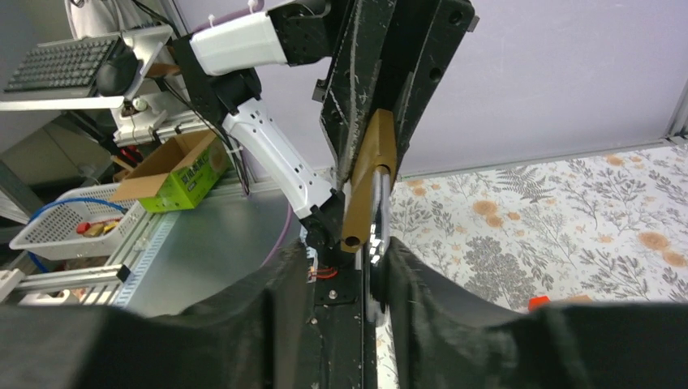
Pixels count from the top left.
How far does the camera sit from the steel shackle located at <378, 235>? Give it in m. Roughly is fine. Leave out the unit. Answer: 0.13
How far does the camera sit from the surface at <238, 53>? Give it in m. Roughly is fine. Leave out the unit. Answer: 0.41
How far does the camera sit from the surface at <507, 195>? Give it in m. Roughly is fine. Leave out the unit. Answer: 0.71
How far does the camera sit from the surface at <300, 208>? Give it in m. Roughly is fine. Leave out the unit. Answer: 0.55
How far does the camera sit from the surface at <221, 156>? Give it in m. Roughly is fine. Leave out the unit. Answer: 0.96
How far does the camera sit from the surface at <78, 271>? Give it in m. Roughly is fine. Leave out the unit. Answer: 0.75
